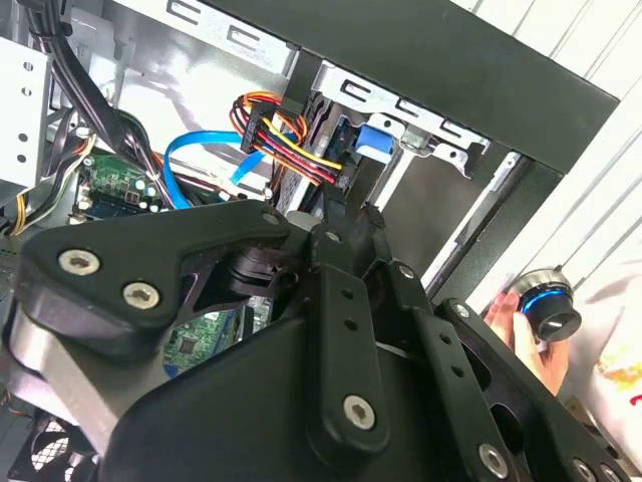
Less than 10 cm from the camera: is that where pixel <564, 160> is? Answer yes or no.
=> No
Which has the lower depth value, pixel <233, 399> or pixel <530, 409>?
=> pixel <233, 399>
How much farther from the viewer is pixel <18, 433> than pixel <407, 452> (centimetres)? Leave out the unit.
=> 28
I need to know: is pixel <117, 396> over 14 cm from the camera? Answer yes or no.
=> No
